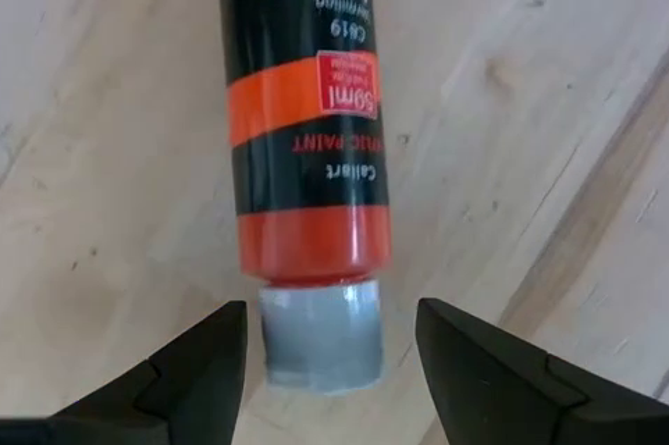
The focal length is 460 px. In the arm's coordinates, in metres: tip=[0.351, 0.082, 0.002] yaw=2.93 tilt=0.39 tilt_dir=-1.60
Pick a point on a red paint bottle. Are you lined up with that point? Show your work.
Red paint bottle: pixel (299, 42)
Spot straight below the gripper: (342, 324)
Error right in the picture ~ -0.009 m
Error up in the picture ~ 0.056 m
Picture right, in the arm's axes = (cos(yaw), sin(yaw)) = (cos(2.93), sin(2.93)) = (-0.978, 0.210)
Picture up, in the arm's axes = (-sin(yaw), cos(yaw)) = (-0.210, -0.978)
Move = error right * picture right + error up * picture up = -0.009 * (-0.978, 0.210) + 0.056 * (-0.210, -0.978) = (-0.003, -0.057) m
Goal = tip + move = (0.351, 0.082) + (-0.003, -0.057) = (0.348, 0.025) m
Distance to move = sqrt((-0.003)**2 + (-0.057)**2) = 0.057 m
Lined up (within 0.02 m)? 0.057 >= 0.02, so no
